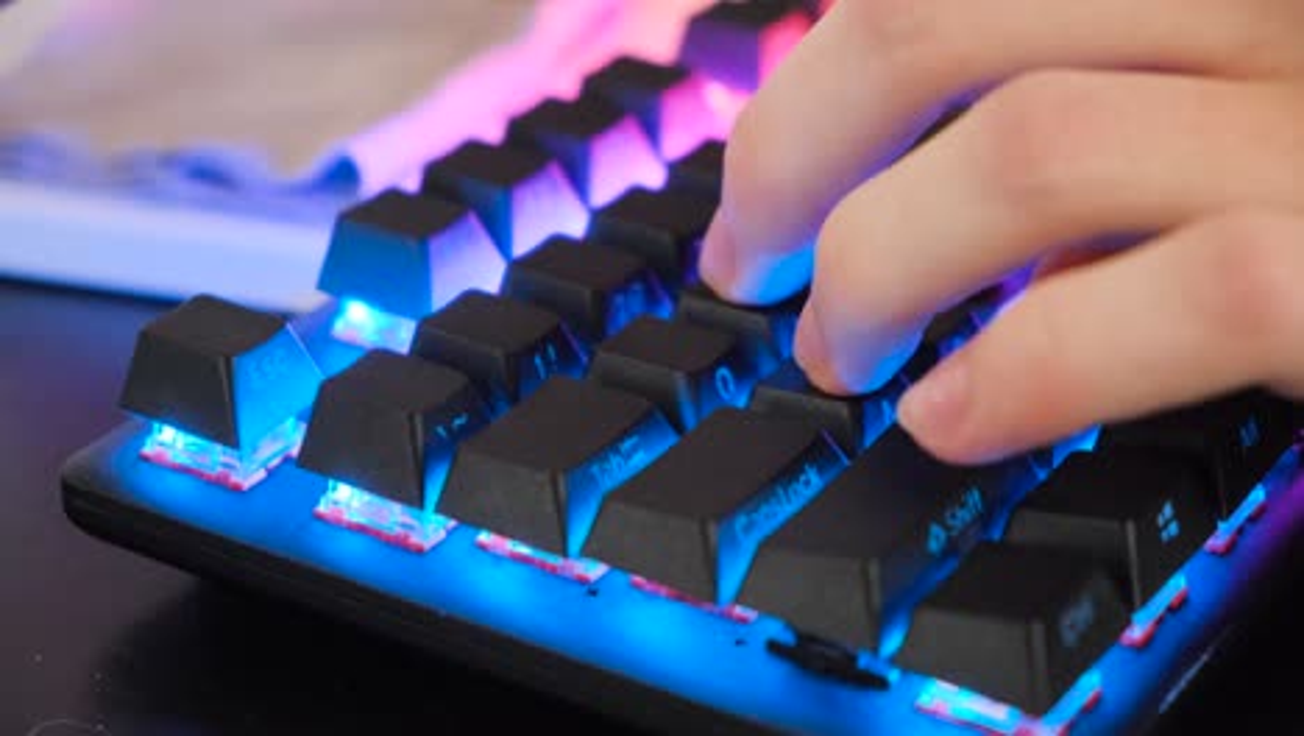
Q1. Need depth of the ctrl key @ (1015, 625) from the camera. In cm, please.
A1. Its depth is about 28.8 centimeters.

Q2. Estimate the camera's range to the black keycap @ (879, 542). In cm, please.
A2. About 29.9 centimeters.

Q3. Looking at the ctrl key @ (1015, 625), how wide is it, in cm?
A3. I'd say 2.3 centimeters.

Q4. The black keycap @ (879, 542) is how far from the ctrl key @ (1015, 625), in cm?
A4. Straight line: 1.9 centimeters.

